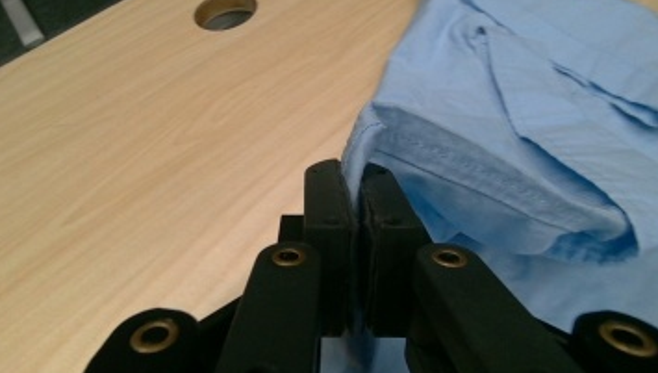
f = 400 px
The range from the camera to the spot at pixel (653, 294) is 17cm.
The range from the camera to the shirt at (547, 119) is 22cm.
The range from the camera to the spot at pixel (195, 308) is 18cm.
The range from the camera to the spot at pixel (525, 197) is 16cm.
